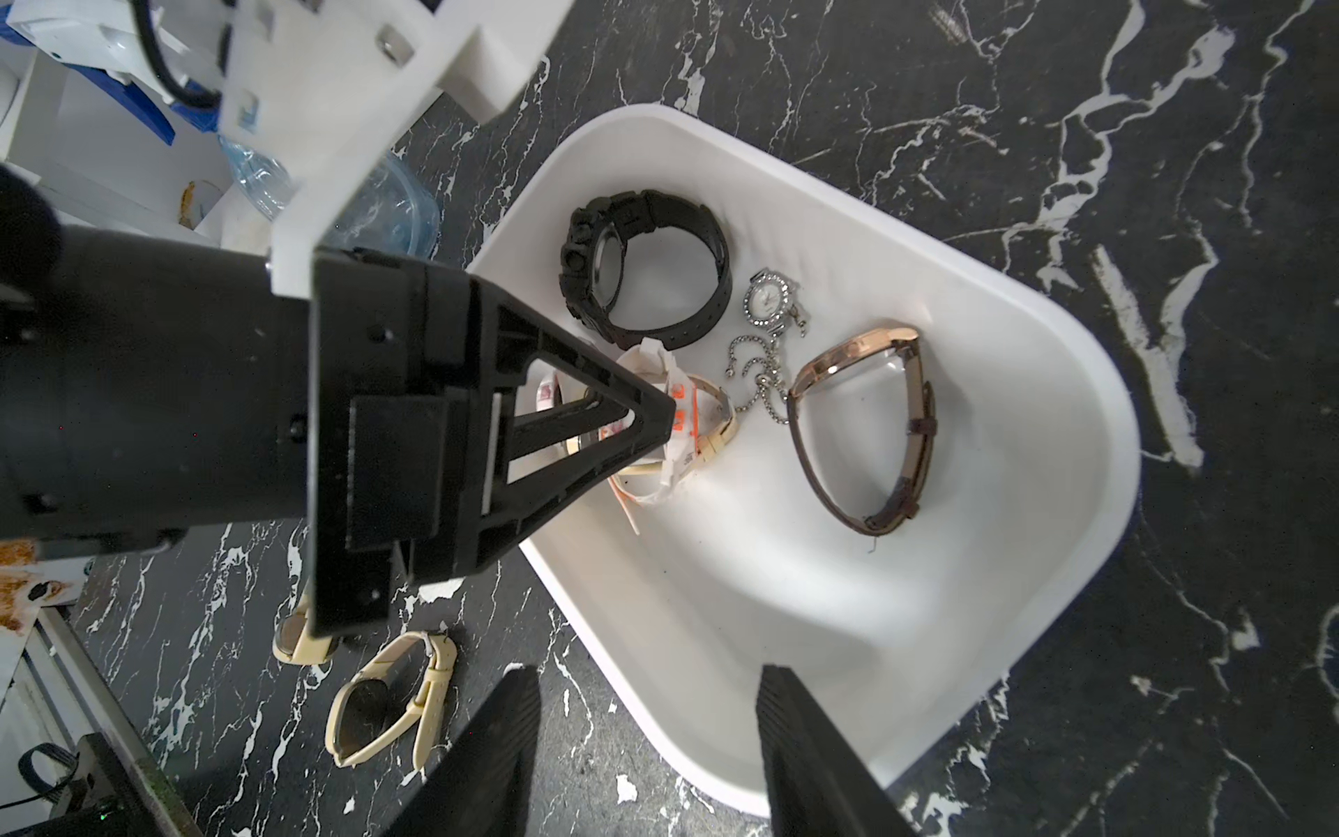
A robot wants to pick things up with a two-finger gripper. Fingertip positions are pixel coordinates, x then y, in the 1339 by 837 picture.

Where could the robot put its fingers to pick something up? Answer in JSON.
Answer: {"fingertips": [[399, 770], [413, 614]]}

